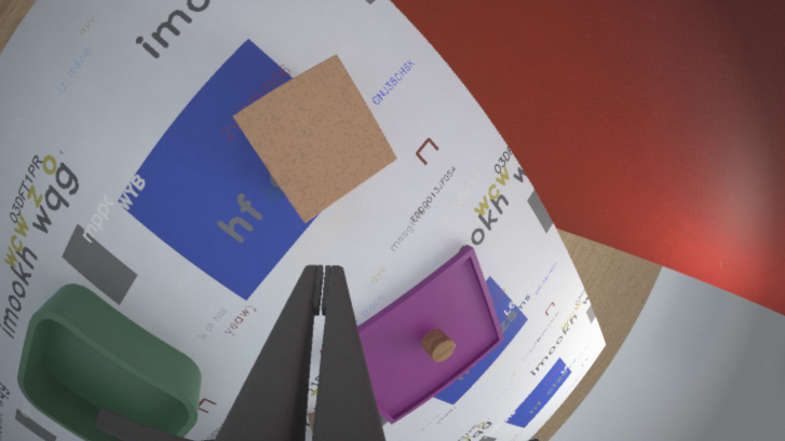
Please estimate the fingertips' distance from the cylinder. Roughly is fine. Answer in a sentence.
It's 0.26 meters.
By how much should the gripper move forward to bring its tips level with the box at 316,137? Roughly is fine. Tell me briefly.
0.08 meters more.
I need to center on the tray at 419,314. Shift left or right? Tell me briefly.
From what I can see, right.
